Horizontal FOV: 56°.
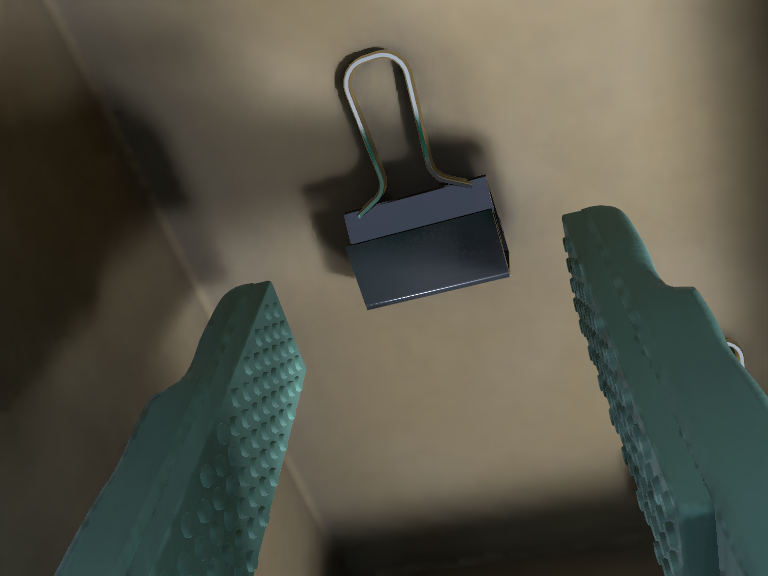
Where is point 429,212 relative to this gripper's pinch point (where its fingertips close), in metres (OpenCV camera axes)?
(0.001, -0.014, 0.009)

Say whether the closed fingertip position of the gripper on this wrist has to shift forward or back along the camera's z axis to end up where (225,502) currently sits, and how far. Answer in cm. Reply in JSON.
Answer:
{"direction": "back", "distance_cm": 4.8}

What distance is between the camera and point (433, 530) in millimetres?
216

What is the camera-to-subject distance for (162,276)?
16.7 centimetres

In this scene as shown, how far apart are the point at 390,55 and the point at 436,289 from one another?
0.049 m

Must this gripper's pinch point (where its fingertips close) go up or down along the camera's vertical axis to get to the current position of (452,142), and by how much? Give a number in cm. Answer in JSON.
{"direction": "up", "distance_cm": 2.9}

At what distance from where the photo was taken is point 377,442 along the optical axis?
20.0 centimetres

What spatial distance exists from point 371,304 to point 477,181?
35mm

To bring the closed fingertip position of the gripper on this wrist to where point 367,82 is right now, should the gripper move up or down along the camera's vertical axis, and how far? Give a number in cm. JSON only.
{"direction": "up", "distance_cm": 4.0}

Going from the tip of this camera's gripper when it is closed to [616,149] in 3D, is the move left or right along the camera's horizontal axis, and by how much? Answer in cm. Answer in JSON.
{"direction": "right", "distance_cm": 4.1}

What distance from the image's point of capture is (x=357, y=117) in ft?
0.490

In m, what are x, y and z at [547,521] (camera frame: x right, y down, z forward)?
(0.047, 0.068, 0.209)

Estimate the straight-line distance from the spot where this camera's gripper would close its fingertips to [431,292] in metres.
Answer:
0.011

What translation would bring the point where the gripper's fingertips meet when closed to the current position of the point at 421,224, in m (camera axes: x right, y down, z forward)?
(0.000, -0.011, 0.009)

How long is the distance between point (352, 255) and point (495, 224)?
0.031m

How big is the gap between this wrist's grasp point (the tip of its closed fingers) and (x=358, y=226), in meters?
0.022

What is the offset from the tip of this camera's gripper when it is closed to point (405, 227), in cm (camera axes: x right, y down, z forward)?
(-0.4, -1.0, 1.0)

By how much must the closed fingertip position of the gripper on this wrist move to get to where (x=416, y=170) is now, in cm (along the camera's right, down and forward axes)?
(-0.1, -2.3, 1.3)

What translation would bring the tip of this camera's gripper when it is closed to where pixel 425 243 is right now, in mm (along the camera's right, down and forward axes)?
(0, -7, 5)

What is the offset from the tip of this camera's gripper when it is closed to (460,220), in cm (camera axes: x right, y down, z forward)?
(0.7, -1.1, 0.2)
